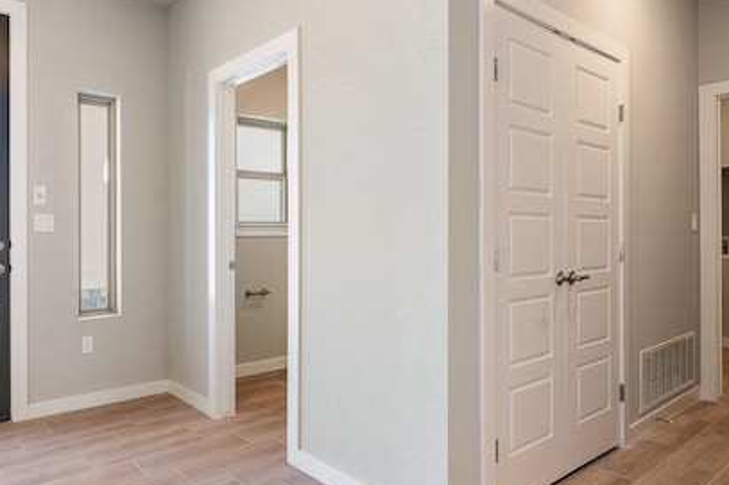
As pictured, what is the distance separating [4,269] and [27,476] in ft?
4.23

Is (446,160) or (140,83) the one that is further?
(140,83)

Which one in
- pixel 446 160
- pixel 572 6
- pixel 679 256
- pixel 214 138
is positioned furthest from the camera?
pixel 679 256

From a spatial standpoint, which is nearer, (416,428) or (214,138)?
(416,428)

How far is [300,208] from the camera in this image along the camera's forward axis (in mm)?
2629

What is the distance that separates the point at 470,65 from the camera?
6.88 ft

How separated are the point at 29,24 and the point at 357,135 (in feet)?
7.81

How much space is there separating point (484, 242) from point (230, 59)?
1954mm

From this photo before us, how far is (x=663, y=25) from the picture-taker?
365 cm

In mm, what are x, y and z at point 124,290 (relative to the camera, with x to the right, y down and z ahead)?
(-1708, 345, 3522)

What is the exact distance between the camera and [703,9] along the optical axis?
417 centimetres

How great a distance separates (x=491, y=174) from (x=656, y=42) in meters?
2.12

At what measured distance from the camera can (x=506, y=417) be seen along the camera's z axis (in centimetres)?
231

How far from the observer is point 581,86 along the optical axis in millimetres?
2802

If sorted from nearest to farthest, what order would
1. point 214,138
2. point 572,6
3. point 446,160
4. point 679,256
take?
1. point 446,160
2. point 572,6
3. point 214,138
4. point 679,256

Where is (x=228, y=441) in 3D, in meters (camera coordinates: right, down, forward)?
(-0.79, 1.13, 2.93)

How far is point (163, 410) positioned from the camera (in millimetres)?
3358

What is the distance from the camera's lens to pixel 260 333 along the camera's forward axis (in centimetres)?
441

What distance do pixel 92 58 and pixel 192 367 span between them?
2235 mm

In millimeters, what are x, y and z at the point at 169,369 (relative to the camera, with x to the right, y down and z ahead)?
(-1466, 952, 3769)

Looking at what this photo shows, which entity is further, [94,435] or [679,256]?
[679,256]

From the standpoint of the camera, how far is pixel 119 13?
3.45 m

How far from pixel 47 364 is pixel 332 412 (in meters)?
2.01
